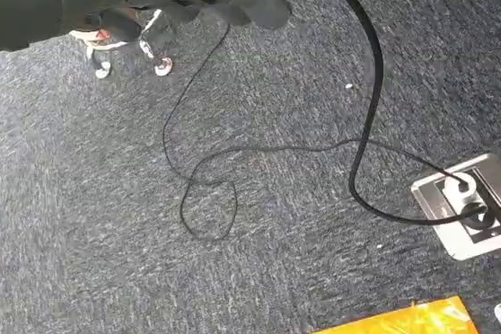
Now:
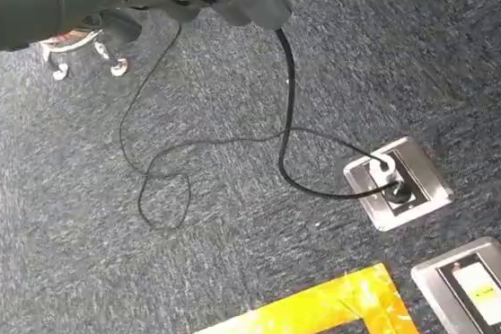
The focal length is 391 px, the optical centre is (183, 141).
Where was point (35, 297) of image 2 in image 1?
[71, 300]
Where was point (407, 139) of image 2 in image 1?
[489, 156]
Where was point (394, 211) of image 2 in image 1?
[473, 237]
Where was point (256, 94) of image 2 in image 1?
[311, 100]
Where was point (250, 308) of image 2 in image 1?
[300, 333]
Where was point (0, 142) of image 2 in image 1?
[41, 139]
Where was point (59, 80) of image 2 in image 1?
[101, 78]
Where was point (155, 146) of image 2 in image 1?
[200, 151]
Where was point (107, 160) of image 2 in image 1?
[148, 163]
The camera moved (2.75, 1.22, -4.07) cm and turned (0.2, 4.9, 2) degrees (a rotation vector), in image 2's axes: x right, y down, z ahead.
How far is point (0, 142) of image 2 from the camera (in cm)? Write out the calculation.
Same point in image 1: (41, 139)
Lens distortion: small
Corrected for the turn = (41, 139) rotated by (-0.2, -4.9, -2) degrees = (2, 146)
Shift in y = 146 - 142 = 4 px, too small to triangulate
Depth ~ 116.9 cm
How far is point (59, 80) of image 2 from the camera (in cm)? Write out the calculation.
Same point in image 1: (101, 78)
Lens distortion: small
Corrected for the turn = (101, 78) rotated by (-0.2, -4.9, -2) degrees = (63, 82)
Shift in x = 63 - 59 = 4 px, too small to triangulate
Depth ~ 112.9 cm
